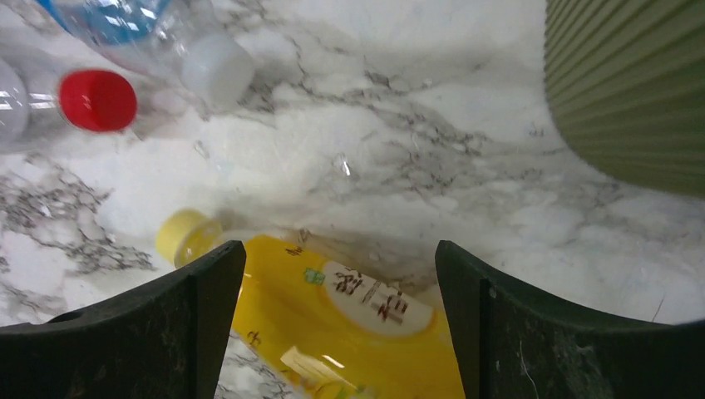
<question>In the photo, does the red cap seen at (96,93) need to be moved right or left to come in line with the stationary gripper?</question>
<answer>Right</answer>
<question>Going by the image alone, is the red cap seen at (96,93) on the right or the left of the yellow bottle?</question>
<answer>Left</answer>
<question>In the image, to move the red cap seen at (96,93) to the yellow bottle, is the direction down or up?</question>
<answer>Down</answer>
